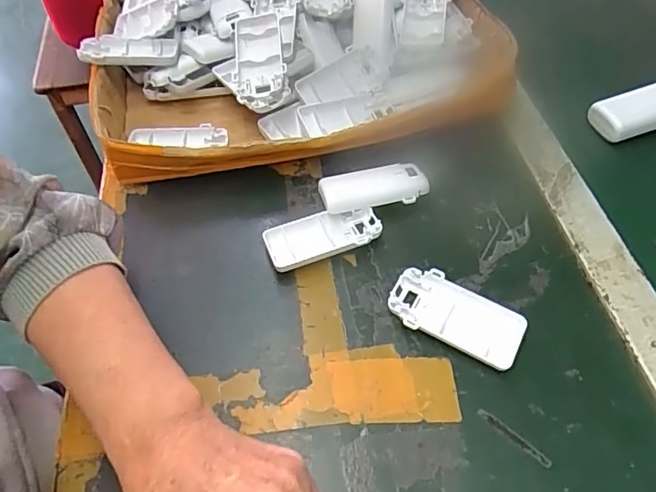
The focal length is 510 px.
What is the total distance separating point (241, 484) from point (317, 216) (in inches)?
9.46

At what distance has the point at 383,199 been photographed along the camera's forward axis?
0.443 metres

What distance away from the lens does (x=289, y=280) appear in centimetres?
41.9

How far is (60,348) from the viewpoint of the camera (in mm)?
296

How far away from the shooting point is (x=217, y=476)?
250 mm

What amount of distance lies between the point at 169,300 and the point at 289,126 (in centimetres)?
21.4

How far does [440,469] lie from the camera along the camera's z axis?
338 mm

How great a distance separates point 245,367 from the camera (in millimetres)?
378

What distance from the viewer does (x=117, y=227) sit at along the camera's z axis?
1.210ft

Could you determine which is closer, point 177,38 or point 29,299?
point 29,299

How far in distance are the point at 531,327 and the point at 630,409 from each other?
78 millimetres

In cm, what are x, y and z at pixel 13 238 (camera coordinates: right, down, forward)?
(-18.5, -0.5, 29.9)

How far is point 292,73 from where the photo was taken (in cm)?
50.5

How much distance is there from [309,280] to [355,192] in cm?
9.0

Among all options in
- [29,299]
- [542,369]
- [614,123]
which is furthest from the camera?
[614,123]

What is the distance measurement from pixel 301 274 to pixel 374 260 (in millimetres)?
62

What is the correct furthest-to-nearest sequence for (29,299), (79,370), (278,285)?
(278,285), (29,299), (79,370)

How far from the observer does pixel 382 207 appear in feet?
1.463

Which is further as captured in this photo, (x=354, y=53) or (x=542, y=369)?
(x=354, y=53)

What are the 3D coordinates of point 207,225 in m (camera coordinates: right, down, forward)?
(-0.109, -0.019, 0.461)

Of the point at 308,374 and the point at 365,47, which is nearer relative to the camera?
the point at 308,374

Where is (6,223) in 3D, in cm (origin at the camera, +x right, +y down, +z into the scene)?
(-19.4, -1.4, 30.5)

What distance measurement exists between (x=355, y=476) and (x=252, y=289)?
156mm
